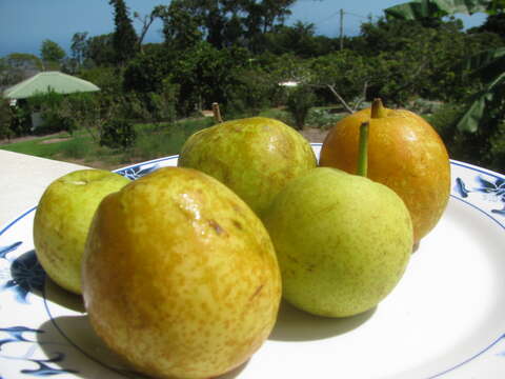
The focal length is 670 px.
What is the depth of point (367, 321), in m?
0.29
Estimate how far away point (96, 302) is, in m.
0.24
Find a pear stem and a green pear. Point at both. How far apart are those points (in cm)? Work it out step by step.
Pear stem: at (363, 150), depth ~ 30.2 cm
Green pear: at (339, 241), depth ~ 27.1 cm
Offset across the image ~ 4.2 cm
Depth offset = 30.2 - 27.1 = 3.1 cm
Total distance = sqrt(offset across the image**2 + depth offset**2) = sqrt(4.2**2 + 3.1**2) = 5.2 cm
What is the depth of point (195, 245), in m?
0.23
